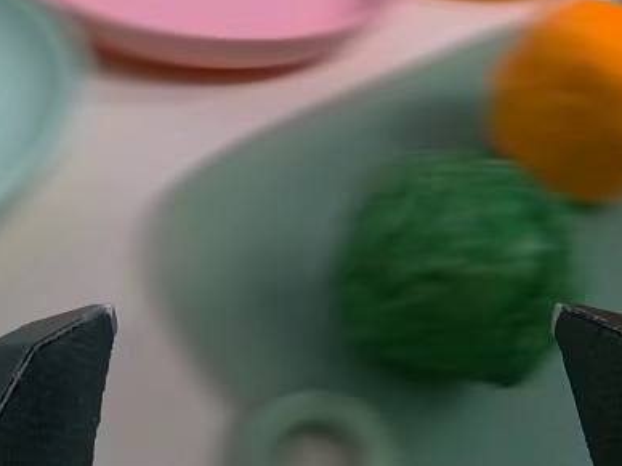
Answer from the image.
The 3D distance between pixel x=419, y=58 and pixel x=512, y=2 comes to 4.1 in.
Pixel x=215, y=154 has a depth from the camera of 9.1 in.
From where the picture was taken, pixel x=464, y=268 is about 5.5 in away.
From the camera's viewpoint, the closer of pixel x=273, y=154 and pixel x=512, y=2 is pixel x=273, y=154.
